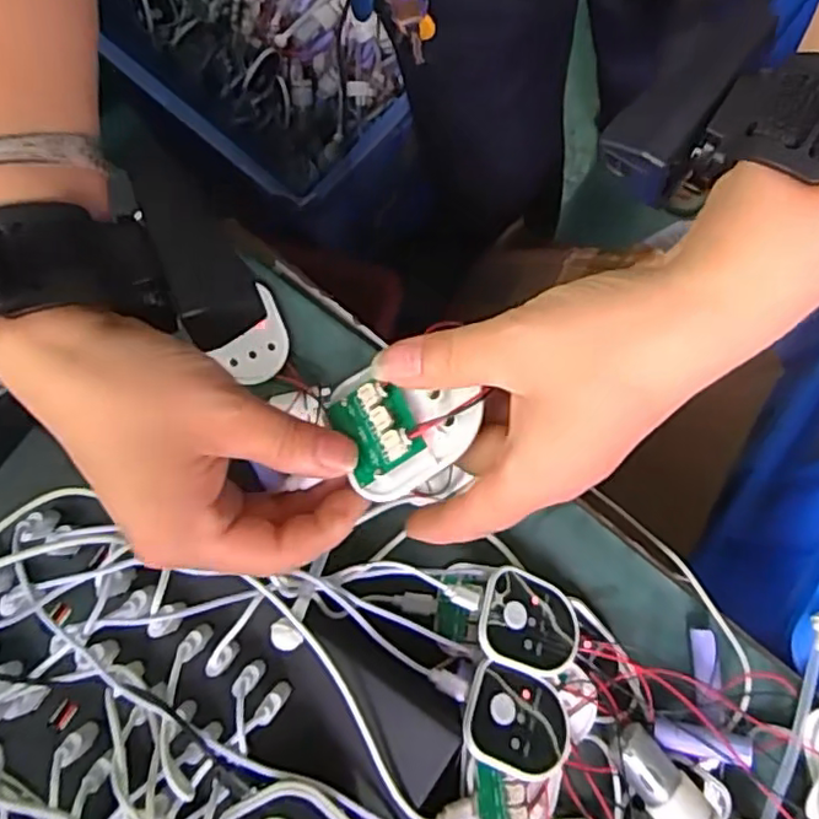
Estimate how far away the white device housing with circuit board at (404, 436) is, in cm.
25.6
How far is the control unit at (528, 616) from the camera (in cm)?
38.1
